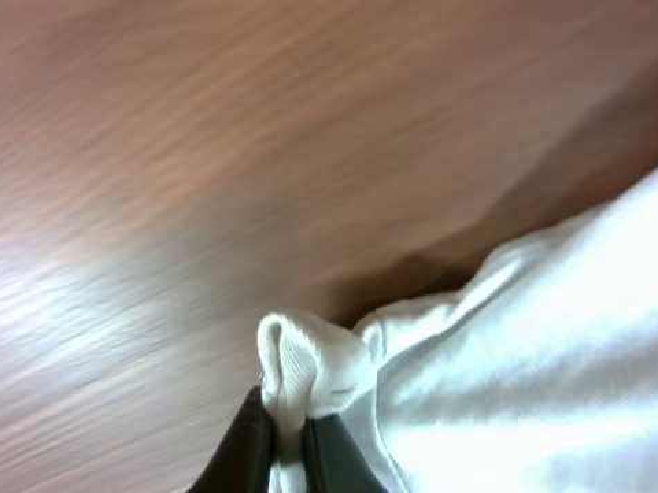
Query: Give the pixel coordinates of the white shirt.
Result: x=573, y=329
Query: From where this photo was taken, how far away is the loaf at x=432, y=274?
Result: I'd need a view that shows the loaf, and this one doesn't.
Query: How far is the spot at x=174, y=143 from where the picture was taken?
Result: 10.0 centimetres.
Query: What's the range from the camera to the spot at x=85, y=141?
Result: 10.2 centimetres.
